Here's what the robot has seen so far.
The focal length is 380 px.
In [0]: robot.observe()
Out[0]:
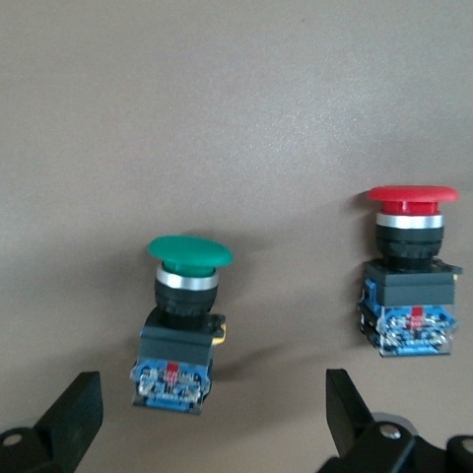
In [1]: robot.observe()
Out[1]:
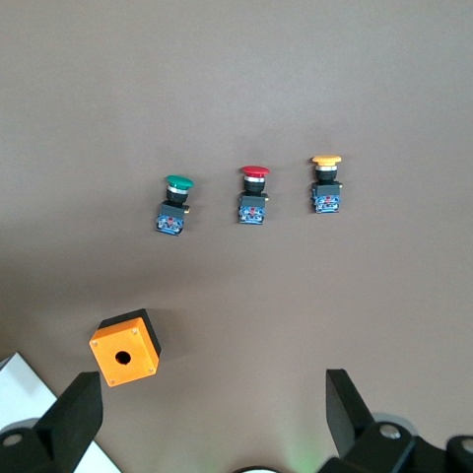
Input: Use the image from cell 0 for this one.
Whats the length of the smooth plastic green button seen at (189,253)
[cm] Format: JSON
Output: {"result_cm": 3.4}
